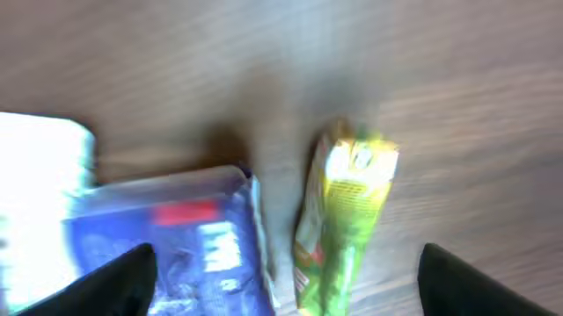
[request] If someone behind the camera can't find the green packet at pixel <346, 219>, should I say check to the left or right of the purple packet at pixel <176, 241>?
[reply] Right
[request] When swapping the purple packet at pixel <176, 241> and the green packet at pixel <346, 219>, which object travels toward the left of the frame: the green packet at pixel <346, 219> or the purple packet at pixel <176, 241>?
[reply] The green packet
